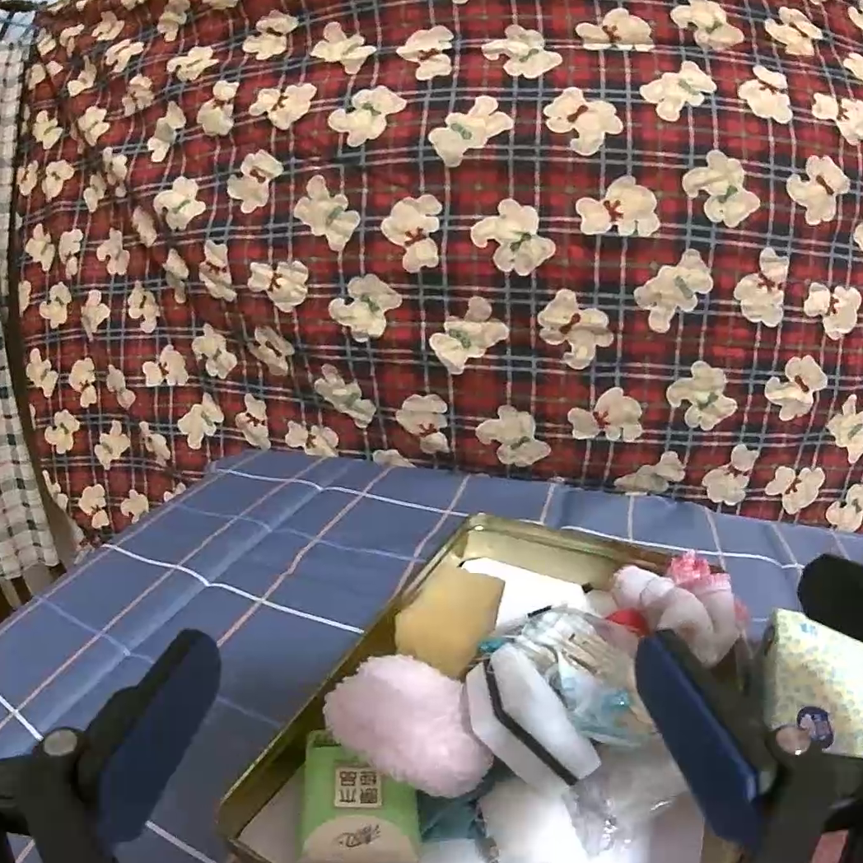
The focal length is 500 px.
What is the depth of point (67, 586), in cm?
34.2
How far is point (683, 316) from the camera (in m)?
0.409
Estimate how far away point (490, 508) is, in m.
0.488
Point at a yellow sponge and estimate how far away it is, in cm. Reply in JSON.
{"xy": [441, 627], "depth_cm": 24.8}
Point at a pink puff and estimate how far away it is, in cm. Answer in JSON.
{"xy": [396, 710], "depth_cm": 19.0}
